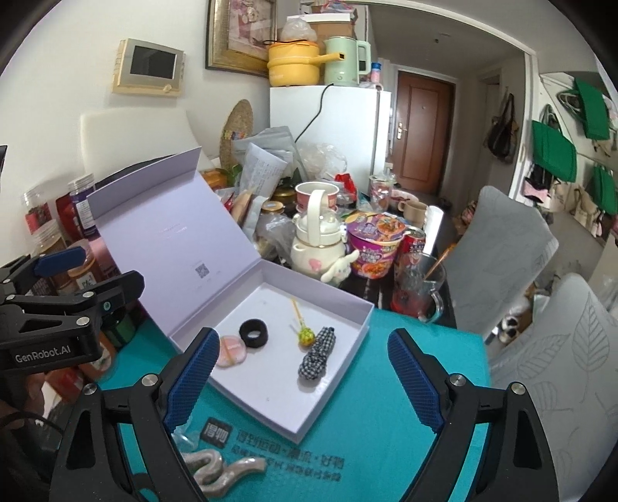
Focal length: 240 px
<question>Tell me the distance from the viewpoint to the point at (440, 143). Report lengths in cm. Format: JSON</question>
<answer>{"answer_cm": 287}</answer>
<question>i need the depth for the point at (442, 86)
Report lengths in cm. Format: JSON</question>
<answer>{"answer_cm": 234}</answer>
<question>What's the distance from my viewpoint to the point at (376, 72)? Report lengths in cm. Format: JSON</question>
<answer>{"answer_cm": 79}</answer>
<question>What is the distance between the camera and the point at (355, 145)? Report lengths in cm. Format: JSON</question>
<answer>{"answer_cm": 87}</answer>
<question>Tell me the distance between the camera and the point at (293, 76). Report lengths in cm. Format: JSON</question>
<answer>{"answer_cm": 74}</answer>
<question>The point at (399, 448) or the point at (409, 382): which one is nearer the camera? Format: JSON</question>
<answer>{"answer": "point at (409, 382)"}</answer>
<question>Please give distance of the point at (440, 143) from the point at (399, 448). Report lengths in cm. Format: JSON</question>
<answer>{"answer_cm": 390}</answer>
